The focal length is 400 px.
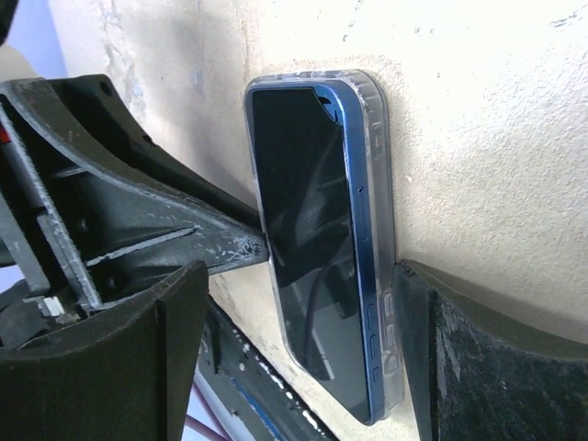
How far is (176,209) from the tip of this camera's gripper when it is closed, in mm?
62

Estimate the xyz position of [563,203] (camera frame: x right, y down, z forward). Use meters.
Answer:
(0.068, -0.004, 0.098)

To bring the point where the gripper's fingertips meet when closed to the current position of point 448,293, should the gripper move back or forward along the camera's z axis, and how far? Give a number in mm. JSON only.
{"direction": "back", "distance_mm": 44}

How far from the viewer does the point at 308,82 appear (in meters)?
0.135

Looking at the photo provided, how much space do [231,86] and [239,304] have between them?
159mm

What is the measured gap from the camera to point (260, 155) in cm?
17.4

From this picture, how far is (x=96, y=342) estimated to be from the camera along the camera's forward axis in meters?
0.075

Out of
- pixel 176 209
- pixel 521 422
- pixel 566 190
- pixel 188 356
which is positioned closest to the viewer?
pixel 521 422

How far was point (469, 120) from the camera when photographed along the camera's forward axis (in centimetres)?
11.0

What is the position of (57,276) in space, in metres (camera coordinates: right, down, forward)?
(-0.104, 0.024, 0.176)

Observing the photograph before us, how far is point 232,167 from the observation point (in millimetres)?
230

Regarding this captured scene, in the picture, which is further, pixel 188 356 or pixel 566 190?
pixel 188 356

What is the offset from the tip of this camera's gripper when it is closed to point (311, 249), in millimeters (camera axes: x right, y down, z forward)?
(5, -6, 14)

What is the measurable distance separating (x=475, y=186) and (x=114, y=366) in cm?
10.3

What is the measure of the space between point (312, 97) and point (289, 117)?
17mm

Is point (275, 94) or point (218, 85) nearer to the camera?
point (275, 94)

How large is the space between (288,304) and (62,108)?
0.431 feet

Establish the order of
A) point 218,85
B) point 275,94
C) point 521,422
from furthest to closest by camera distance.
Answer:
point 218,85 → point 275,94 → point 521,422

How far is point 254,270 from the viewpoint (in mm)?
256

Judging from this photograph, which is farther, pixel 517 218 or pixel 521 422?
pixel 517 218

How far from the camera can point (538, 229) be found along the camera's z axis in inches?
4.12

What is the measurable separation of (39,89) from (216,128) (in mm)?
90

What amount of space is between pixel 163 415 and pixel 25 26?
0.529 meters

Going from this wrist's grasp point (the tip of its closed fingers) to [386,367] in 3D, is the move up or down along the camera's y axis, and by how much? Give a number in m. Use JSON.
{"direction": "down", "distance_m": 0.042}

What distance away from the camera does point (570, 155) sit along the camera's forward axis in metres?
0.093

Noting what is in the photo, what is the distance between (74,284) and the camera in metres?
0.177

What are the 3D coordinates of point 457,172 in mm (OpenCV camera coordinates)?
(49, -14, 119)
